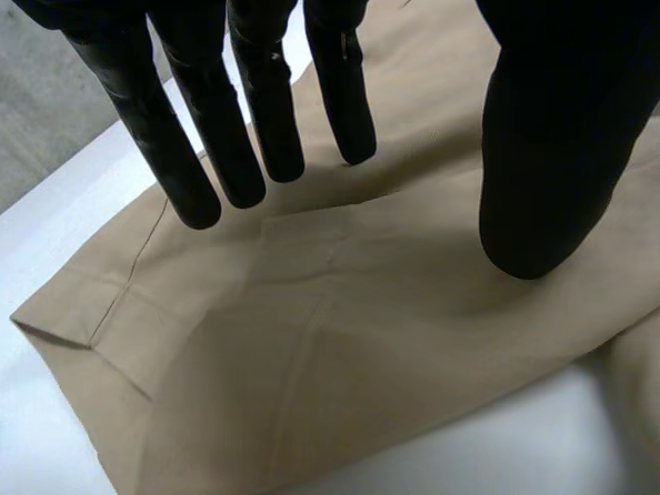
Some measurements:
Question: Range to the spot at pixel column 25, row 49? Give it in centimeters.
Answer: approximately 51.2 cm

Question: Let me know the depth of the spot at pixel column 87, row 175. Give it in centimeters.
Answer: approximately 47.6 cm

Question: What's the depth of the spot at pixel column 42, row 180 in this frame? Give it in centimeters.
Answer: approximately 53.9 cm

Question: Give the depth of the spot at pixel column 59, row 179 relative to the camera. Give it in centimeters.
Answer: approximately 50.8 cm

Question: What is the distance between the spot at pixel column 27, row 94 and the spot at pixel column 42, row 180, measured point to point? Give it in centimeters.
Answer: approximately 10.1 cm

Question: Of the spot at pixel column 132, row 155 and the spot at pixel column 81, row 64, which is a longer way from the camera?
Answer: the spot at pixel column 81, row 64

